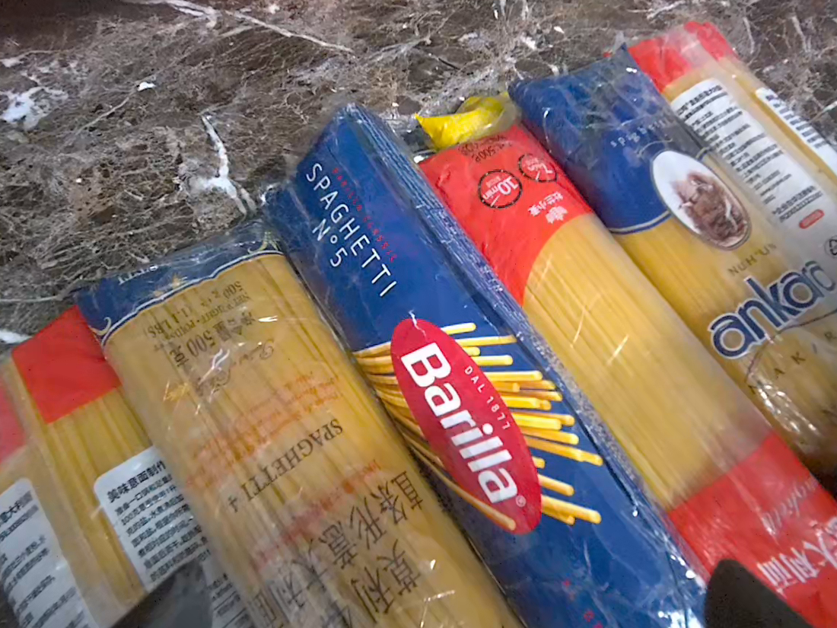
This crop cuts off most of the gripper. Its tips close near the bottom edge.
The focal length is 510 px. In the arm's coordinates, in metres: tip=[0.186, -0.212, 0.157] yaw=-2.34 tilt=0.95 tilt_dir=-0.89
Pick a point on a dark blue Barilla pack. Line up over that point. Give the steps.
Dark blue Barilla pack: pixel (465, 424)
Where the gripper would land: (405, 587)
Offset right in the picture ~ 0.019 m
Offset up in the picture ~ 0.049 m
Picture right, in the arm's axes = (cos(yaw), sin(yaw)) = (cos(-2.34), sin(-2.34)) = (-0.696, -0.718)
Picture up, in the arm's axes = (-sin(yaw), cos(yaw)) = (0.718, -0.696)
Move = offset right * picture right + offset up * picture up = 0.019 * (-0.696, -0.718) + 0.049 * (0.718, -0.696) = (0.022, -0.048) m
New position = tip + move = (0.186, -0.212) + (0.022, -0.048) = (0.208, -0.260) m
Distance to move = sqrt(0.022**2 + (-0.048)**2) = 0.053 m
Lined up to begin with (within 0.02 m)? 0.053 >= 0.02, so no
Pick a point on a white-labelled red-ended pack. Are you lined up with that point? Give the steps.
White-labelled red-ended pack: pixel (79, 441)
Where the gripper would land: (405, 587)
Offset right in the picture ~ -0.125 m
Offset up in the picture ~ 0.047 m
Picture right, in the arm's axes = (cos(yaw), sin(yaw)) = (cos(-2.34), sin(-2.34)) = (-0.696, -0.718)
Picture up, in the arm's axes = (-sin(yaw), cos(yaw)) = (0.718, -0.696)
Move = offset right * picture right + offset up * picture up = -0.125 * (-0.696, -0.718) + 0.047 * (0.718, -0.696) = (0.121, 0.057) m
New position = tip + move = (0.186, -0.212) + (0.121, 0.057) = (0.307, -0.155) m
Distance to move = sqrt(0.121**2 + 0.057**2) = 0.134 m
Lined up (within 0.02 m)? 0.134 >= 0.02, so no
